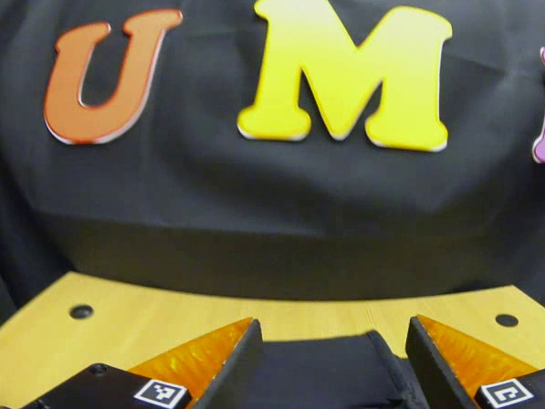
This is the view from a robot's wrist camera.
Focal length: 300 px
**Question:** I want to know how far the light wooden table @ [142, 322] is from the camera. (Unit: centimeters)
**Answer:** 46.2

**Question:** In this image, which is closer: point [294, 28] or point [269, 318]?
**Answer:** point [294, 28]

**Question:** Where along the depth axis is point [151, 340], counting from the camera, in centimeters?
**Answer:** 42.0

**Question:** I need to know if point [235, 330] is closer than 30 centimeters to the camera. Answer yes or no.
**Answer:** yes

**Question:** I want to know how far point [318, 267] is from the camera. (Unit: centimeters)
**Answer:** 51.1

